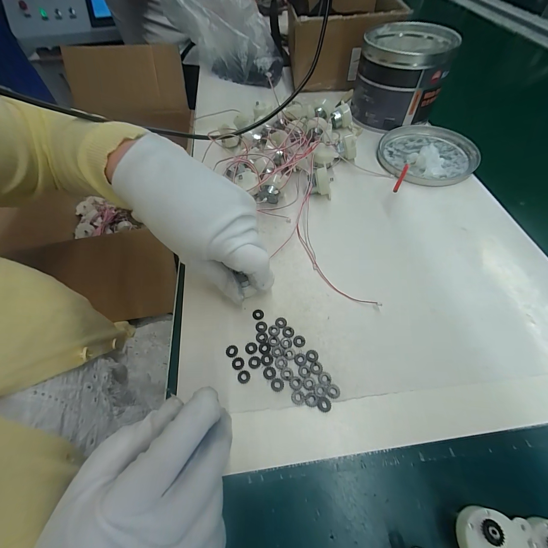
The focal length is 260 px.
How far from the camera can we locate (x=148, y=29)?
90.4 cm

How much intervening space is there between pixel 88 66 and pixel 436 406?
0.882 m

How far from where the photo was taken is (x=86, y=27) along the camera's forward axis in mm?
1119

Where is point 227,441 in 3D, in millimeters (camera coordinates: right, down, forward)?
(-30, 109, 170)

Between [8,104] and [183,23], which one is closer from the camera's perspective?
[8,104]

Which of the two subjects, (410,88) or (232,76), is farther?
(232,76)

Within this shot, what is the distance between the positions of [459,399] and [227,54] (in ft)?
2.219

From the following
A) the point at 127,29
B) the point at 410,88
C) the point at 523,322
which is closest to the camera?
the point at 523,322

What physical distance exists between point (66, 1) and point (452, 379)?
1.834 meters

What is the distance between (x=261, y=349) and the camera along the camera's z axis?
0.753 feet

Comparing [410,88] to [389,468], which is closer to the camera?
[389,468]

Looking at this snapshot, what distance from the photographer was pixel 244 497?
0.177 meters

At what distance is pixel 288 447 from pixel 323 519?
44 mm

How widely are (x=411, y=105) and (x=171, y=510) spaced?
1.671ft

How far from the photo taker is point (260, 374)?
0.716 feet

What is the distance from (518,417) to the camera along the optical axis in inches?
7.73

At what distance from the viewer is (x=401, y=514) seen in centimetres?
16.9

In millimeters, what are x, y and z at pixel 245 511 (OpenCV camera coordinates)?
(-19, 158, 173)

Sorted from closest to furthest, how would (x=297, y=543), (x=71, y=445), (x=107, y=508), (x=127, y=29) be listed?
(x=107, y=508), (x=297, y=543), (x=71, y=445), (x=127, y=29)

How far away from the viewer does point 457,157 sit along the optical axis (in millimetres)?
371

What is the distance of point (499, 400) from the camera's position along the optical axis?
203mm

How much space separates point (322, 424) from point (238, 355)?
8.6 centimetres

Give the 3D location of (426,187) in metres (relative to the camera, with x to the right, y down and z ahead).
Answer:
(0.199, -0.113, 0.340)
